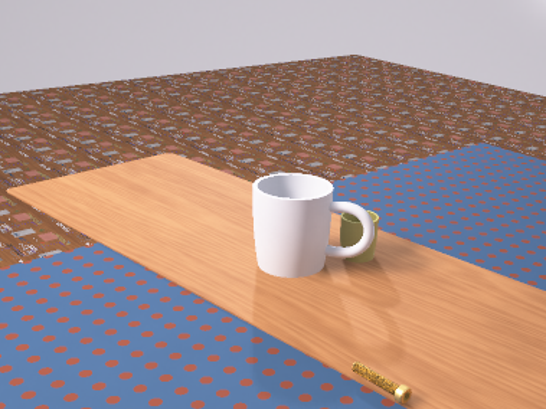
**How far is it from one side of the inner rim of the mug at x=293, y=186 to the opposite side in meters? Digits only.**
0.065

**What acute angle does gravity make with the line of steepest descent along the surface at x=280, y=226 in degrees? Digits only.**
2

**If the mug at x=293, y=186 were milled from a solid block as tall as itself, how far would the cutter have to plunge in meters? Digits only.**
0.072

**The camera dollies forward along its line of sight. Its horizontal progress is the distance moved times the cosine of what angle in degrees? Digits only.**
21

